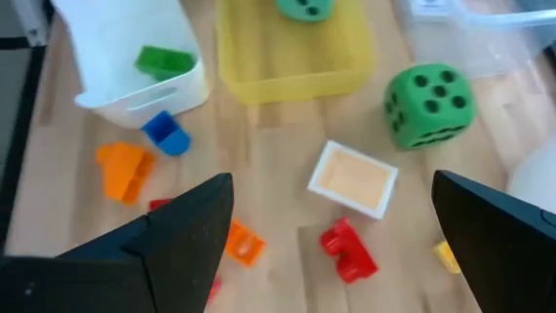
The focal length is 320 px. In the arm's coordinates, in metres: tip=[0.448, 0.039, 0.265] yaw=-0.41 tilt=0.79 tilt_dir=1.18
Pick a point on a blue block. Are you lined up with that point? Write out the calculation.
Blue block: pixel (163, 131)
Spot straight below the gripper: (324, 254)
Offset right in the picture ≈ -0.182 m
Offset up in the picture ≈ 0.125 m
Picture right, in the arm's axes = (cos(yaw), sin(yaw)) = (cos(-0.41), sin(-0.41)) = (0.917, -0.399)
Picture up, in the arm's axes = (-sin(yaw), cos(yaw)) = (0.399, 0.917)
Move = offset right × picture right + offset up × picture up = -0.182 × (0.917, -0.399) + 0.125 × (0.399, 0.917) = (-0.117, 0.187) m
Target = tip + move = (0.448, 0.039) + (-0.117, 0.187) = (0.331, 0.226) m
Distance to move = √((-0.117)² + 0.187²) = 0.221 m
Lined up (within 0.02 m)? 0.221 ≥ 0.02, so no
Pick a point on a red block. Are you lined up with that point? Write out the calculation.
Red block: pixel (341, 244)
Spot straight below the gripper: (324, 254)
Offset right in the picture ≈ 0.018 m
Offset up in the picture ≈ 0.008 m
Picture right, in the arm's axes = (cos(yaw), sin(yaw)) = (cos(-0.41), sin(-0.41)) = (0.917, -0.399)
Picture up, in the arm's axes = (-sin(yaw), cos(yaw)) = (0.399, 0.917)
Move = offset right × picture right + offset up × picture up = 0.018 × (0.917, -0.399) + 0.008 × (0.399, 0.917) = (0.020, 0.000) m
Target = tip + move = (0.448, 0.039) + (0.020, 0.000) = (0.468, 0.039) m
Distance to move = √(0.020² + 0.000²) = 0.02000 m
Lined up (within 0.02 m)? 0.02000 ≥ 0.02, so no
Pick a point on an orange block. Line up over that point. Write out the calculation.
Orange block: pixel (127, 161)
Spot straight below the gripper: (324, 254)
Offset right in the picture ≈ -0.222 m
Offset up in the picture ≈ 0.092 m
Picture right, in the arm's axes = (cos(yaw), sin(yaw)) = (cos(-0.41), sin(-0.41)) = (0.917, -0.399)
Picture up, in the arm's axes = (-sin(yaw), cos(yaw)) = (0.399, 0.917)
Move = offset right × picture right + offset up × picture up = -0.222 × (0.917, -0.399) + 0.092 × (0.399, 0.917) = (-0.167, 0.173) m
Target = tip + move = (0.448, 0.039) + (-0.167, 0.173) = (0.281, 0.212) m
Distance to move = √((-0.167)² + 0.173²) = 0.240 m
Lined up before the move (within 0.02 m)? 0.240 ≥ 0.02, so no
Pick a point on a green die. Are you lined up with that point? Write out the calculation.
Green die: pixel (427, 95)
Spot straight below the gripper: (324, 254)
Offset right in the picture ≈ 0.113 m
Offset up in the picture ≈ 0.158 m
Picture right, in the arm's axes = (cos(yaw), sin(yaw)) = (cos(-0.41), sin(-0.41)) = (0.917, -0.399)
Picture up, in the arm's axes = (-sin(yaw), cos(yaw)) = (0.399, 0.917)
Move = offset right × picture right + offset up × picture up = 0.113 × (0.917, -0.399) + 0.158 × (0.399, 0.917) = (0.167, 0.100) m
Target = tip + move = (0.448, 0.039) + (0.167, 0.100) = (0.615, 0.139) m
Distance to move = √(0.167² + 0.100²) = 0.195 m
Lined up (within 0.02 m)? 0.195 ≥ 0.02, so no
